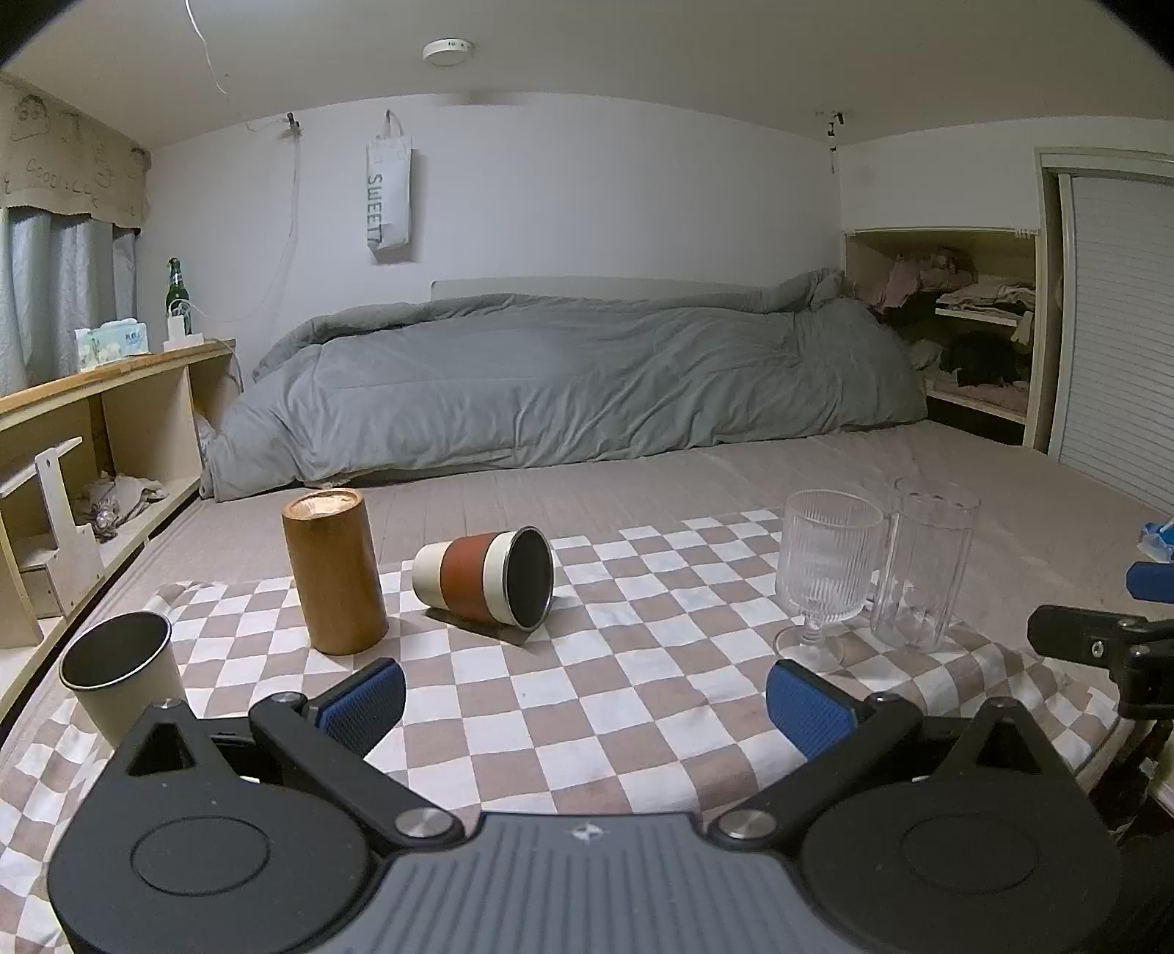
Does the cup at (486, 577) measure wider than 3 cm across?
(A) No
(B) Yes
B
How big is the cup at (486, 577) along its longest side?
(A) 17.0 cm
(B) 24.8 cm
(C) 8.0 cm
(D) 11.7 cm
D
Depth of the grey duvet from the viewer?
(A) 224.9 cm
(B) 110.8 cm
B
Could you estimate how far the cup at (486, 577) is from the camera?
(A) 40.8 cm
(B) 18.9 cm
A
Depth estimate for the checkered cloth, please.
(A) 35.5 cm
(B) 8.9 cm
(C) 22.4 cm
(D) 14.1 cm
A
